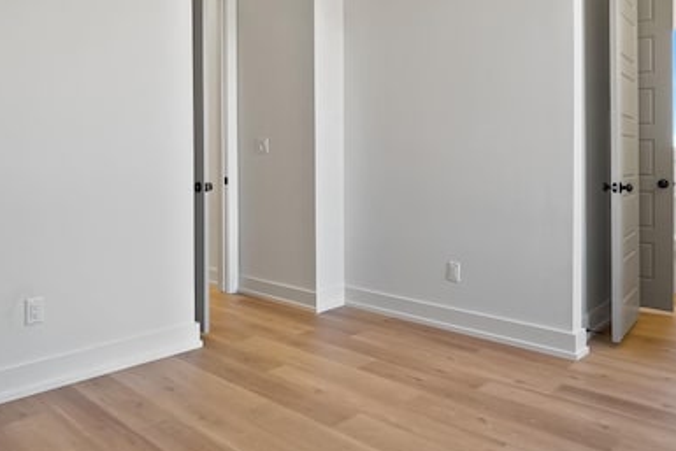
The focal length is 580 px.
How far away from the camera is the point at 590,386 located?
2.72m

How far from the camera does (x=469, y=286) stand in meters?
3.49

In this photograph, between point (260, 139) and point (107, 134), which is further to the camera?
point (260, 139)

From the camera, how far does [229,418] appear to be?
2374 mm

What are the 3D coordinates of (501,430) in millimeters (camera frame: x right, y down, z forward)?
(616, 771, 2281)

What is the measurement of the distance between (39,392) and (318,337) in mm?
1459

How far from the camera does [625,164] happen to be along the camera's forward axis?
3.40 meters

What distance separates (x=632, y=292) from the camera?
12.0ft

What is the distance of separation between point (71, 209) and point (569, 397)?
2374 millimetres

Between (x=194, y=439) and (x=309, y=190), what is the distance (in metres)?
2.06

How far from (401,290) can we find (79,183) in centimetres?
210

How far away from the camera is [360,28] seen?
390 cm

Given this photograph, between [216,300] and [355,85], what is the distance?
185 centimetres

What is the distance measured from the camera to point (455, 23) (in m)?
3.38

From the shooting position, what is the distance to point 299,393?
2625 mm

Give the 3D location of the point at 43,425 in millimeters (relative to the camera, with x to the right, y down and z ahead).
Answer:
(-1145, 770, 2304)

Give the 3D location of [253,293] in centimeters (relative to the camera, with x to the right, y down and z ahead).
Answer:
(-64, 51, 443)

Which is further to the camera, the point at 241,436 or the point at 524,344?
the point at 524,344

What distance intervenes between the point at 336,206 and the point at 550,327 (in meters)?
1.61

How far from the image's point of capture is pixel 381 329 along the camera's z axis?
3.61 metres

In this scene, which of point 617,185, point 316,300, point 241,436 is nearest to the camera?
point 241,436

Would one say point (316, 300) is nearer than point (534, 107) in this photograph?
No

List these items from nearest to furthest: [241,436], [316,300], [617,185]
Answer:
[241,436] → [617,185] → [316,300]
